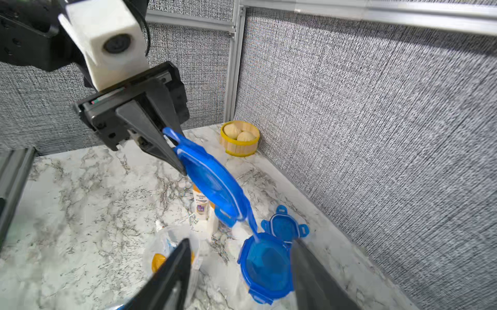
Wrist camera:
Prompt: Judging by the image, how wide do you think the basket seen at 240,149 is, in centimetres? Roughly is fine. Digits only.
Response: 15

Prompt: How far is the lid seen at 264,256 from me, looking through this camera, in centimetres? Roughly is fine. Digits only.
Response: 28

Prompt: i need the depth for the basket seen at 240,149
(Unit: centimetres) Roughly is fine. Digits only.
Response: 67

